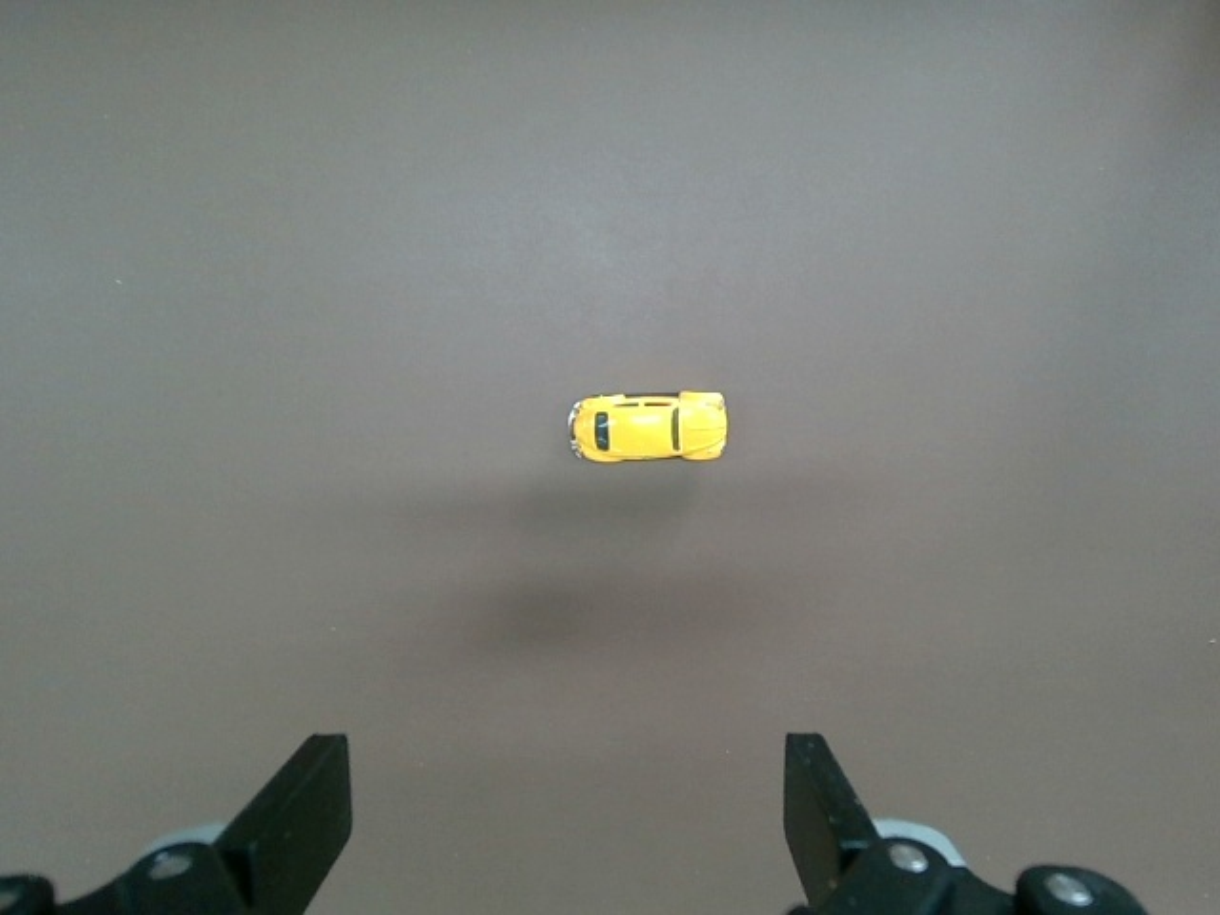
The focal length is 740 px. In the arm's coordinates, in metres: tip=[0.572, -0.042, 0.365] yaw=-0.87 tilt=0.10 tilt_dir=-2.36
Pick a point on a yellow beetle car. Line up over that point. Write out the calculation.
Yellow beetle car: at (612, 427)
Spot straight below the gripper: (596, 460)
Offset right in the image ≈ 0.012 m
Offset up in the image ≈ 0.024 m
Image right, in the arm's axes = (cos(yaw), sin(yaw)) = (cos(-0.87), sin(-0.87)) = (0.645, -0.764)
Image up, in the arm's axes = (-sin(yaw), cos(yaw)) = (0.764, 0.645)
Move = offset right × image right + offset up × image up = 0.012 × (0.645, -0.764) + 0.024 × (0.764, 0.645) = (0.026, 0.006) m
Goal = tip + move = (0.572, -0.042) + (0.026, 0.006) = (0.598, -0.036) m
Distance to move = √(0.026² + 0.006²) = 0.027 m
Lined up to begin with (within 0.02 m)? 0.027 ≥ 0.02, so no
